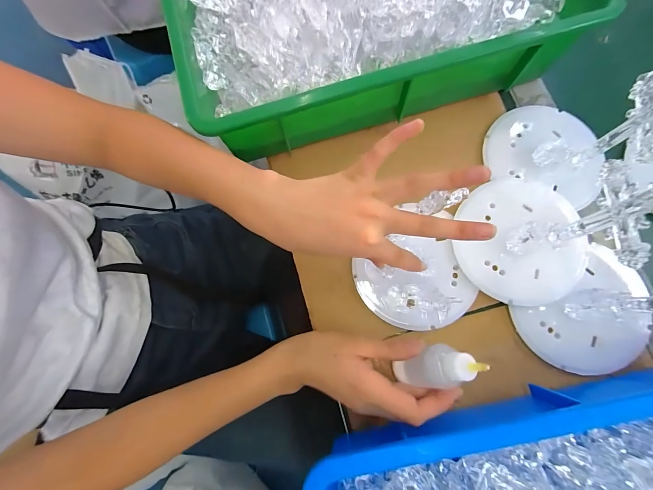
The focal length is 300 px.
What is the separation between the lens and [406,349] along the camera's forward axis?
256mm

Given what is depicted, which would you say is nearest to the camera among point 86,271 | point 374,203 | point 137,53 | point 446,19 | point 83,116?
point 374,203

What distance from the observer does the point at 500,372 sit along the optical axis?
0.295 meters

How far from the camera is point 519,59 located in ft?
1.027

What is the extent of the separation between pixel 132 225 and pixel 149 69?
52.5 centimetres

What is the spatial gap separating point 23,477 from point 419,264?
0.350 meters

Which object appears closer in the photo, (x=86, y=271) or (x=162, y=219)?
(x=86, y=271)

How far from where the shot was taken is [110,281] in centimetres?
35.8

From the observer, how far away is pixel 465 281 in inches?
12.27

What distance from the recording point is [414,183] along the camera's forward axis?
21.2cm

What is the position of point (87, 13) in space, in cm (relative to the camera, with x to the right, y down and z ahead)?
(-46.0, -44.6, 58.5)

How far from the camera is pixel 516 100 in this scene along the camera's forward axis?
14.35 inches

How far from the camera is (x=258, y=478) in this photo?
854mm

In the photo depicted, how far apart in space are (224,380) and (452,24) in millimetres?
402

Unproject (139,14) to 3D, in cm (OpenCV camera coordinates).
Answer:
(-36.8, -45.2, 59.8)

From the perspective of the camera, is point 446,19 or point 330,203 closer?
point 330,203

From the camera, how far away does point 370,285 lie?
0.315 m

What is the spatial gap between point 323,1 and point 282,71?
0.253 feet

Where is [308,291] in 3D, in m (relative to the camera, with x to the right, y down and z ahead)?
(-0.019, 0.049, 0.322)

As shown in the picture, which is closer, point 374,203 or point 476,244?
point 374,203

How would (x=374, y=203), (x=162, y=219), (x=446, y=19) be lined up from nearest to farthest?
(x=374, y=203) < (x=446, y=19) < (x=162, y=219)

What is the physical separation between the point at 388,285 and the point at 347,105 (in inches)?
7.18

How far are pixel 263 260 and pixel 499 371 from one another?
0.369 metres
